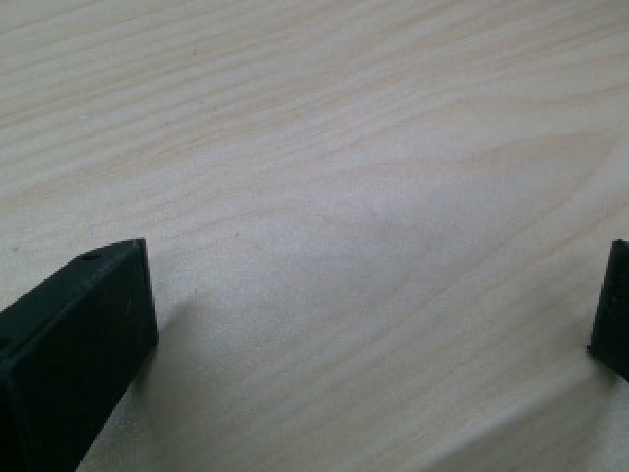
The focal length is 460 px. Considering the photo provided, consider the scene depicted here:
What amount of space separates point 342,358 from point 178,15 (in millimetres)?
116

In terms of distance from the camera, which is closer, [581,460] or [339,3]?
[581,460]

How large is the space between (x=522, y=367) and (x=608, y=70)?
9.0 cm

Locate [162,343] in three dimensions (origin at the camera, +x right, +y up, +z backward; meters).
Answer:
(-0.033, -0.023, -0.100)

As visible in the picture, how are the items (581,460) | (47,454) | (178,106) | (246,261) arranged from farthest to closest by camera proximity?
(178,106), (246,261), (581,460), (47,454)

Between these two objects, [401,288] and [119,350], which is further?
[401,288]

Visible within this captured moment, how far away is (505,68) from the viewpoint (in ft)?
0.420

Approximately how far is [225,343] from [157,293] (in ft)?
0.066

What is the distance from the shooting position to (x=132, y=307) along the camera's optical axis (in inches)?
3.12

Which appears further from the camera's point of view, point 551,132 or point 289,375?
point 551,132

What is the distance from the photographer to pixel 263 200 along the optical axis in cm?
11.4

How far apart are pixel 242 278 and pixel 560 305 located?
0.231 ft

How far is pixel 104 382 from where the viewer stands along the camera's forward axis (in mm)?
72

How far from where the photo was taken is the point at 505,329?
0.316ft

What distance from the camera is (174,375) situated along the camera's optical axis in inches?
3.80

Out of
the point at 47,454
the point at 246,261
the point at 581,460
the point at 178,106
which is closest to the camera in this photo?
the point at 47,454

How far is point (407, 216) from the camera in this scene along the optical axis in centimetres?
10.9

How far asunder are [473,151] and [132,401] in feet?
0.322

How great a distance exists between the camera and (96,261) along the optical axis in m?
0.076

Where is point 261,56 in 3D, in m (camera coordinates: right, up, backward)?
(-0.015, 0.053, -0.135)

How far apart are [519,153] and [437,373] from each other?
2.39 inches

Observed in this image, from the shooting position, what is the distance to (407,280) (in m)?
0.102

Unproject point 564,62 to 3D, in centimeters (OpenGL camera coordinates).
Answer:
(7.2, 5.0, -12.8)
